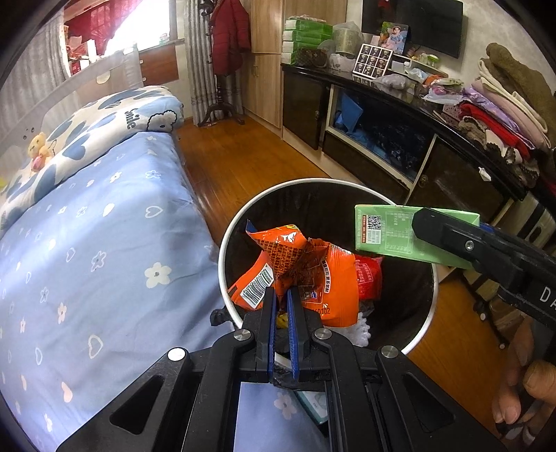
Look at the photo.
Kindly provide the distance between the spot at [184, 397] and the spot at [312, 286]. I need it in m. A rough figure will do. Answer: It comes to 0.09 metres.
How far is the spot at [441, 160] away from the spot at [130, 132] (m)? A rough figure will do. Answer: That's roughly 1.16 metres.
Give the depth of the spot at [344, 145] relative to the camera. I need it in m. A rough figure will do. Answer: I'd say 1.04 metres.
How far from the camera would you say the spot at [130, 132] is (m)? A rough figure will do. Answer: I'd say 0.58 metres.
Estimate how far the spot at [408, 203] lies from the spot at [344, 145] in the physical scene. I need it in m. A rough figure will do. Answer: It's about 0.46 metres.
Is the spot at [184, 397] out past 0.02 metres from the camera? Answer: Yes.
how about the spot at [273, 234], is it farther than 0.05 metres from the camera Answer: Yes.
